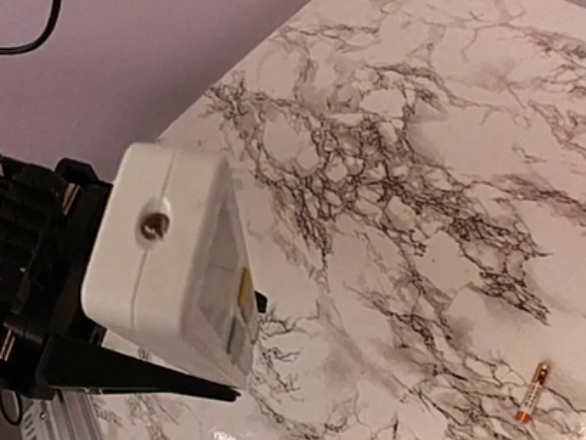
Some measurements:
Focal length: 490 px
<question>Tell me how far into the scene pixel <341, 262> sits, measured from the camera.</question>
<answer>17.4 in</answer>
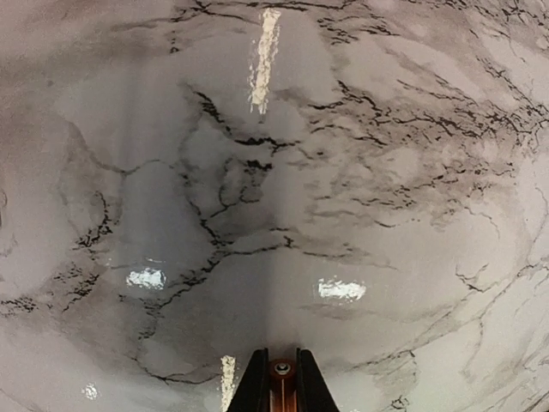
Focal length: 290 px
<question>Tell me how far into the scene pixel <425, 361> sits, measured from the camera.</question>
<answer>4.3 in</answer>
